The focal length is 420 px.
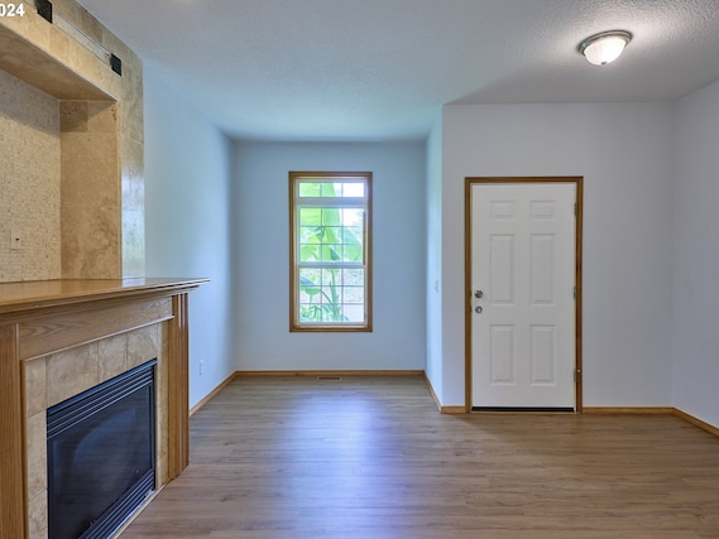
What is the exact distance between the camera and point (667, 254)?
11.1 feet

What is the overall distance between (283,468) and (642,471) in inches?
85.3

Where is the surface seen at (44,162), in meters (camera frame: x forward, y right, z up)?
(2.30, -1.70, 0.58)

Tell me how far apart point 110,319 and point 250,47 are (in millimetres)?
1733

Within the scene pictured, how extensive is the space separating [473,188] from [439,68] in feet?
3.40

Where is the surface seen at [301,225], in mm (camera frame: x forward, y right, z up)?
(4764, -657, 504)

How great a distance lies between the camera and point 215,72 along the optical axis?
2.85 metres

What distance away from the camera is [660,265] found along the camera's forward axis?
3.38 m

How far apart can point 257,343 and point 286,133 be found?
2.31 meters

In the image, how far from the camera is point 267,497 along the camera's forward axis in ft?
7.36

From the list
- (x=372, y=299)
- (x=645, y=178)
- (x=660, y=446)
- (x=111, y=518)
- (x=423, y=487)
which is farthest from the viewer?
(x=372, y=299)

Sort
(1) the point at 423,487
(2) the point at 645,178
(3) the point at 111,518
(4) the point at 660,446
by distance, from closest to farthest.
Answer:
1. (3) the point at 111,518
2. (1) the point at 423,487
3. (4) the point at 660,446
4. (2) the point at 645,178

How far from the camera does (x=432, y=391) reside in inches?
155

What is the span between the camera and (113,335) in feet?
6.24

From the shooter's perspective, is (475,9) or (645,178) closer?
(475,9)

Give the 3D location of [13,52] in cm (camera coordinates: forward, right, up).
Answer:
(187, -151, 95)

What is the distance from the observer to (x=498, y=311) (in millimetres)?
3467

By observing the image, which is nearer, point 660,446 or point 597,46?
point 597,46

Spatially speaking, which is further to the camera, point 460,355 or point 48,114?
point 460,355

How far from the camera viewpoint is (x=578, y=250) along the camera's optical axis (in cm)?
340

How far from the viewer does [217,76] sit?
291 cm

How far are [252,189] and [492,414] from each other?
132 inches

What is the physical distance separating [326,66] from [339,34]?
0.40m
